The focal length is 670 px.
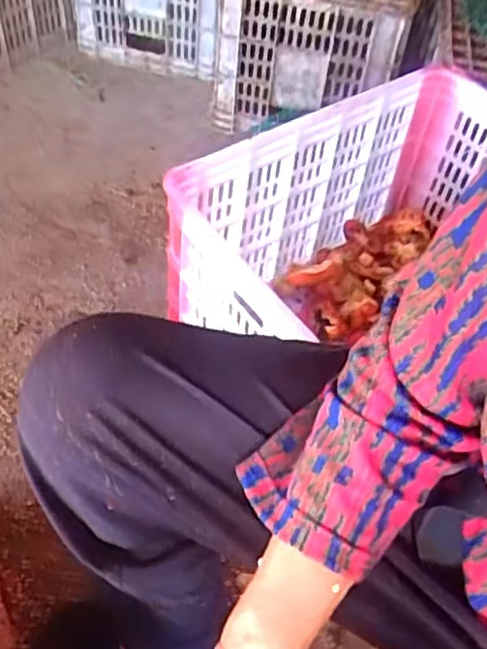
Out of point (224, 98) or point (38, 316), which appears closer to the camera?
point (38, 316)

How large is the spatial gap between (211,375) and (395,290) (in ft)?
0.44

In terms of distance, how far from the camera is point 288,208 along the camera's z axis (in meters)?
1.02

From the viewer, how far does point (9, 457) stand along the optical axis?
88.6 centimetres

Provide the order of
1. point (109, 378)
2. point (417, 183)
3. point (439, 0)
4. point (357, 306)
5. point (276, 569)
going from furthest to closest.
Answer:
point (439, 0) > point (417, 183) > point (357, 306) > point (109, 378) > point (276, 569)

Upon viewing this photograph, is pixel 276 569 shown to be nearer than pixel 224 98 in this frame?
Yes

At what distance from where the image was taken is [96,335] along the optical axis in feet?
1.42

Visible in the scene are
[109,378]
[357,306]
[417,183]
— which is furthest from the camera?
[417,183]

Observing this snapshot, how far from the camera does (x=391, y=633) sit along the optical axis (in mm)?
414

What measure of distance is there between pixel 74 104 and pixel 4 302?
595 mm

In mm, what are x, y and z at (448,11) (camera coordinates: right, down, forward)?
(361, -551, 1242)

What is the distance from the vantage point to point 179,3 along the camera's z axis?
4.782 feet

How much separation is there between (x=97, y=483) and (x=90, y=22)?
1.38m

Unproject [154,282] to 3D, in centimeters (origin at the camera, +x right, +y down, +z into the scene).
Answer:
(-15.1, -7.0, 112.6)

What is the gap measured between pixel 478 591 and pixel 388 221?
0.87m

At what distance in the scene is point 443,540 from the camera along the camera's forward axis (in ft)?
1.40

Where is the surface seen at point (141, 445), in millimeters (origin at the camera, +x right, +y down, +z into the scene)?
(-65, 77, 417)

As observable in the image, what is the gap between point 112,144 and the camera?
1.37 meters

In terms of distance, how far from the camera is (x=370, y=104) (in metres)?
0.98

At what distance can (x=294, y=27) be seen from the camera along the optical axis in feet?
4.07

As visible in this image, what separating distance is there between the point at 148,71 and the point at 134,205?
0.48m

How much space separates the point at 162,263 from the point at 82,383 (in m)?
0.75

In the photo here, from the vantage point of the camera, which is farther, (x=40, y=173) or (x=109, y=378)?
(x=40, y=173)
